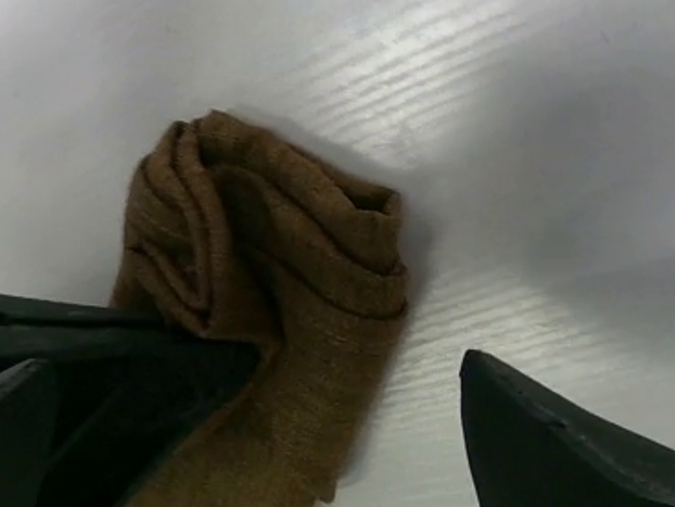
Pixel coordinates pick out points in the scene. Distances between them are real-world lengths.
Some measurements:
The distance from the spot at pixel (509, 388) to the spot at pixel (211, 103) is 4.4 in.
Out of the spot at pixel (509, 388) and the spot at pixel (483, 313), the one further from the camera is the spot at pixel (483, 313).
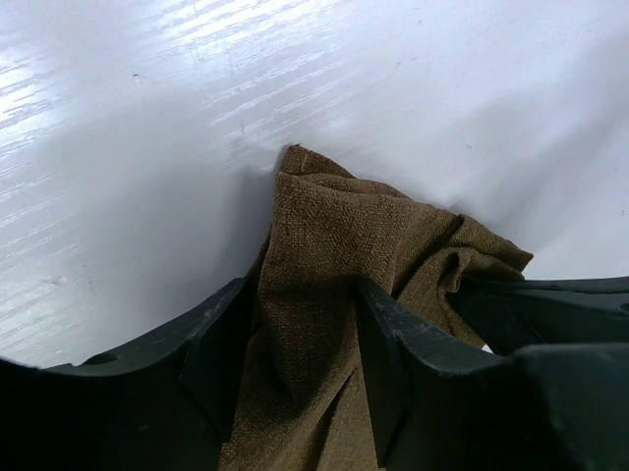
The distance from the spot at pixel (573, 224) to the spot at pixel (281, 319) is 8.4 in.
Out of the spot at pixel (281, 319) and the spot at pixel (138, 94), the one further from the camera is the spot at pixel (281, 319).
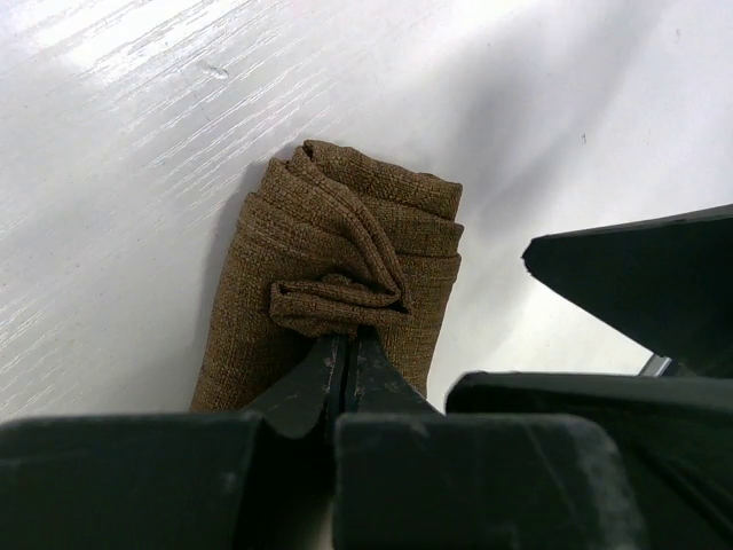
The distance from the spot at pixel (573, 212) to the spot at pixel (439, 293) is 4.6 in.
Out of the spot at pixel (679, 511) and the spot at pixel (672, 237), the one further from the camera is the spot at pixel (672, 237).
